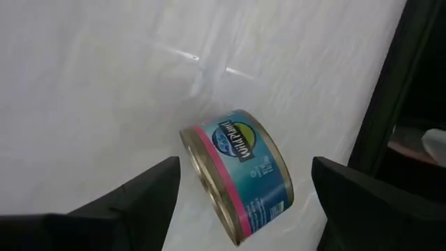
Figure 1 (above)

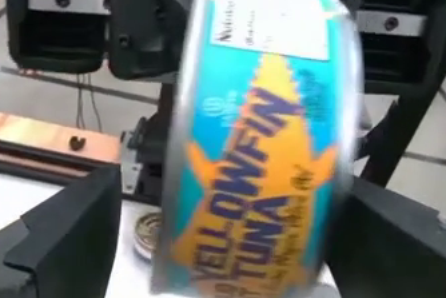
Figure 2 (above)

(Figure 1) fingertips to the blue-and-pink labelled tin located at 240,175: 1.5 cm.
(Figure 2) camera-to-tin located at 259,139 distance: 7.6 cm.
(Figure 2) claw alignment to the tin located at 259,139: Right: 0.5 cm; up: 2.5 cm.
